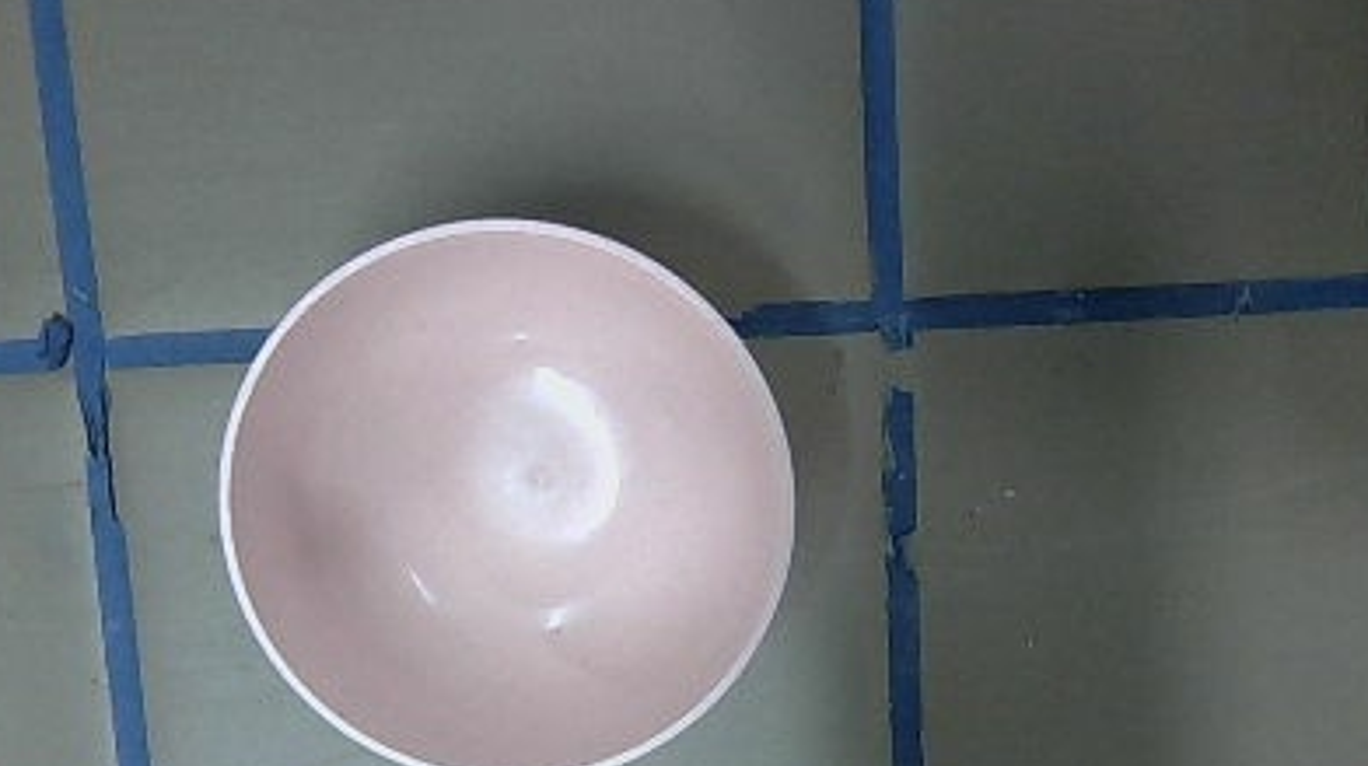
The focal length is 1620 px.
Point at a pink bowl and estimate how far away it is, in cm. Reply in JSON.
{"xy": [512, 491], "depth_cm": 48.1}
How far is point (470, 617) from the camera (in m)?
0.48
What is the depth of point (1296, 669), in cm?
49.8
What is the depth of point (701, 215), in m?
0.47
